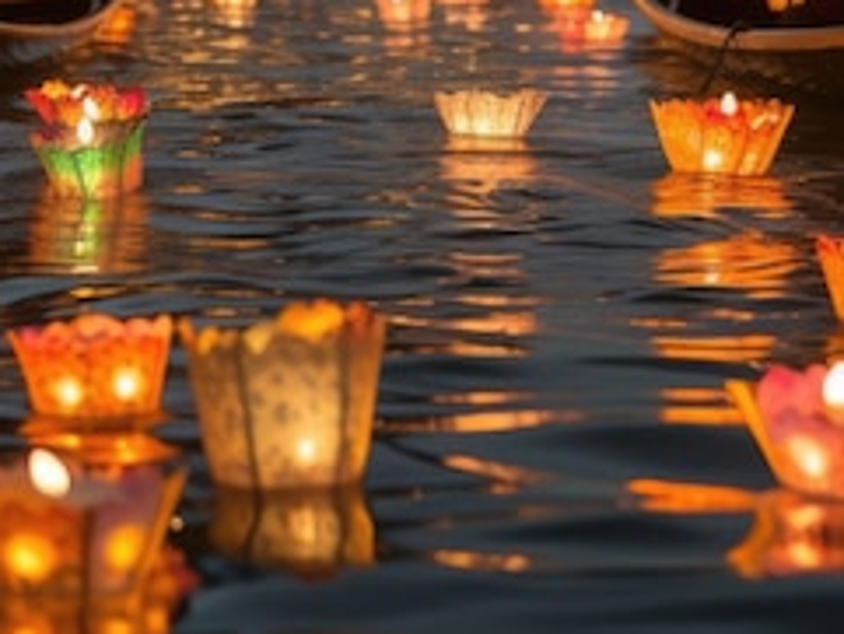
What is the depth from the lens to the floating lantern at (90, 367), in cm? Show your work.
Opposite edges: (7, 342), (173, 342)
Real size parallel to the image plane ≈ 31.1 cm
Size in pixels = 173 - 7 = 166 px
Focal length ≈ 3490 px
Distance = focal length * real size / size in pixels = 3490 * 31.1 / 166 = 653.8 cm
